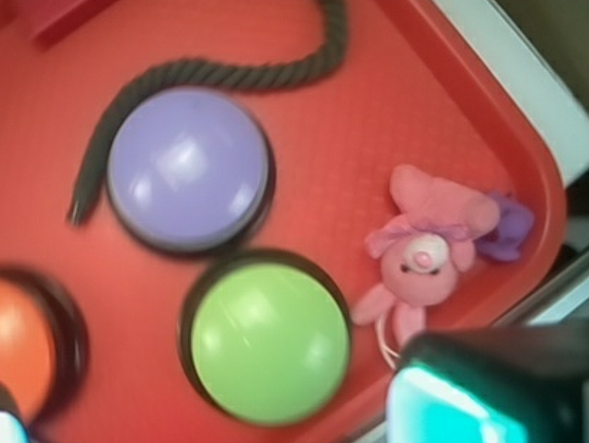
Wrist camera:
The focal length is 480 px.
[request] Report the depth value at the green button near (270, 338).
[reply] 214 mm
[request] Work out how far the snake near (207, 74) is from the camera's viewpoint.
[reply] 247 mm
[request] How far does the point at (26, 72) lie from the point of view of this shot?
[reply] 244 mm
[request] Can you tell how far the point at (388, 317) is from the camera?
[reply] 250 mm
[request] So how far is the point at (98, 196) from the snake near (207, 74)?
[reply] 87 mm
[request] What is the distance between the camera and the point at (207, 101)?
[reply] 222 mm
